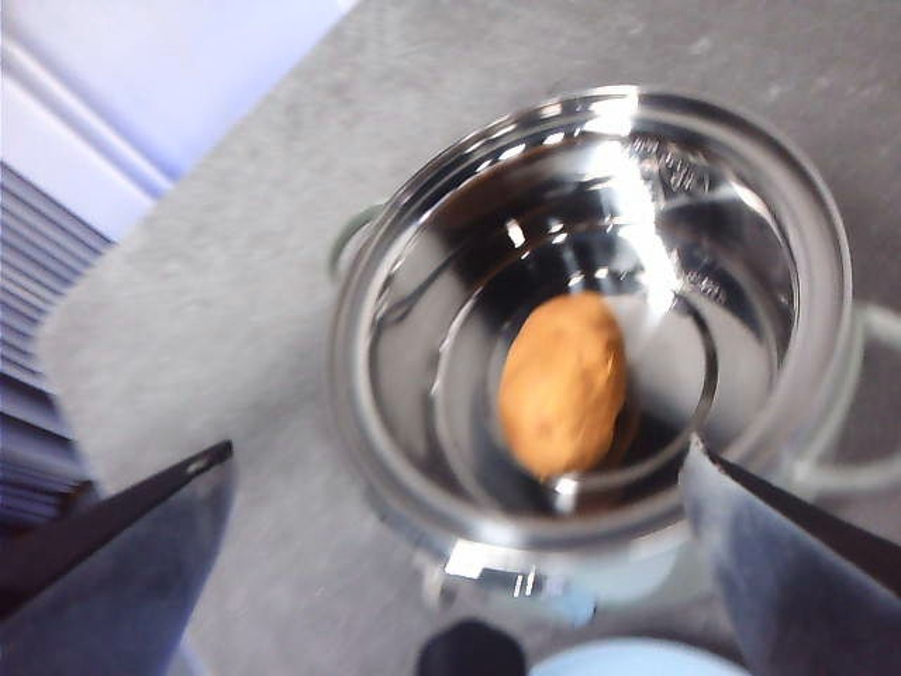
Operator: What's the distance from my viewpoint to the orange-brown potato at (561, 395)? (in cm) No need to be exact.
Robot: around 30 cm
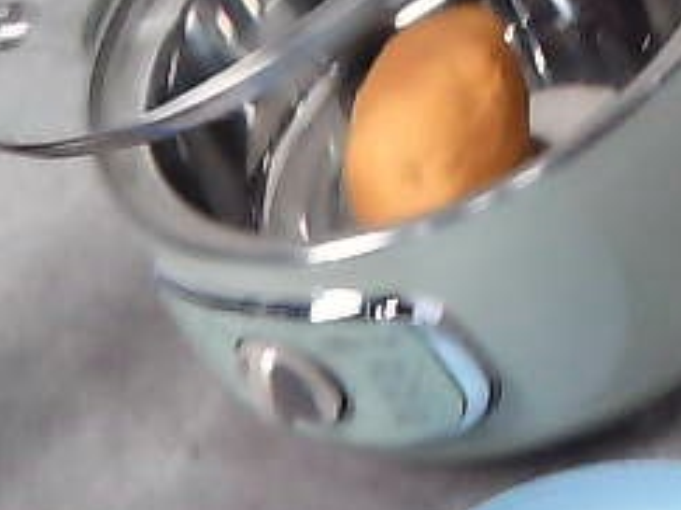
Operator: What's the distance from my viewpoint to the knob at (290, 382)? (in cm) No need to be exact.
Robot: around 40 cm
